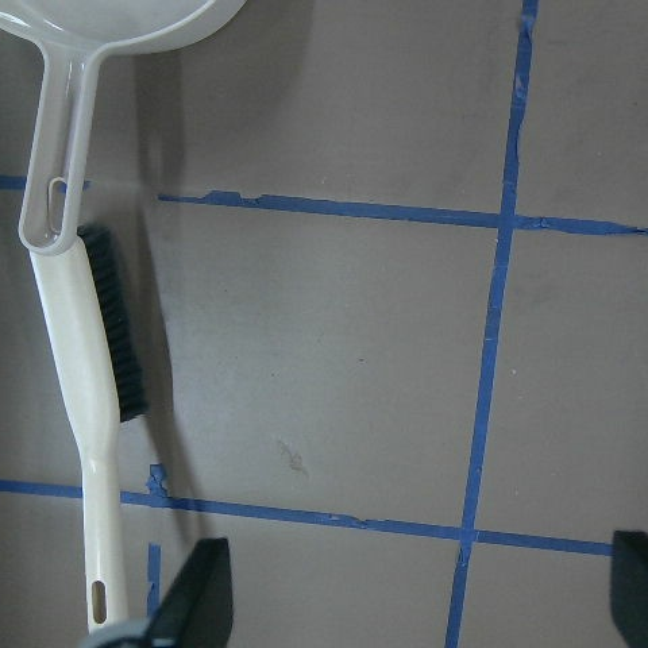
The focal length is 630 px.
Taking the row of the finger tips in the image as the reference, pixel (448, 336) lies above it.
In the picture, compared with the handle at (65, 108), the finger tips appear lower.
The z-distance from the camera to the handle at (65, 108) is 38.0 cm.
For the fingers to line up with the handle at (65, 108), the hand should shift 19.7 cm left.
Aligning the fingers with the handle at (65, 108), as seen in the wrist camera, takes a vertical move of 16.3 cm up.
